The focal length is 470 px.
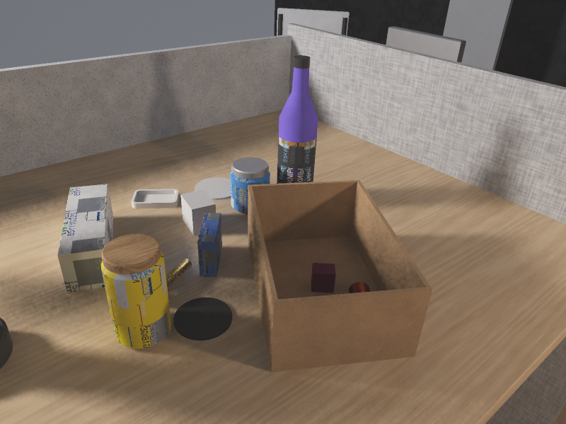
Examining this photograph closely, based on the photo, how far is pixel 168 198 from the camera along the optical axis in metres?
0.984

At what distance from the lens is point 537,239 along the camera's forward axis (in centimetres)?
91.0

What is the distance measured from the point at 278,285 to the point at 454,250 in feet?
1.140

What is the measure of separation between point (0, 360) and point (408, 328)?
0.525m

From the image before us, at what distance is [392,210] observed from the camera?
0.983 meters

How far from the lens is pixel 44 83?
102.6 cm

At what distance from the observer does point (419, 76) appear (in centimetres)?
111.9

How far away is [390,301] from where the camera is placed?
58.0cm

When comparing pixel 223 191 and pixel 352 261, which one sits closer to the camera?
pixel 352 261

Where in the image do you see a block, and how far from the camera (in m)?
(322,278), 0.732 m

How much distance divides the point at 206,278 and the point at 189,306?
0.074 meters

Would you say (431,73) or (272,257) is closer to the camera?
(272,257)

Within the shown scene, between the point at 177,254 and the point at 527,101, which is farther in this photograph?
the point at 527,101

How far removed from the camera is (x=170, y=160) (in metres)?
1.152

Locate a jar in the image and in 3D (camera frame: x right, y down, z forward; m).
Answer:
(245, 177), at (-0.073, -0.066, 0.904)

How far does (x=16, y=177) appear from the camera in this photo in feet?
3.431

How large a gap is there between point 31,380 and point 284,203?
18.06 inches

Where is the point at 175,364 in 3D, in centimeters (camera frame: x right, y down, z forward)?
(-14.2, 20.2, 61.6)

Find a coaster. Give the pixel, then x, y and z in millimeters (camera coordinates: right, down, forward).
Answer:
(202,319), at (-118, 157, 684)

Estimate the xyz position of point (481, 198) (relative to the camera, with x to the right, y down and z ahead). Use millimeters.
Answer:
(444, -29, 1043)

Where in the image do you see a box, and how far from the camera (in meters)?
(209, 244), 0.739 meters
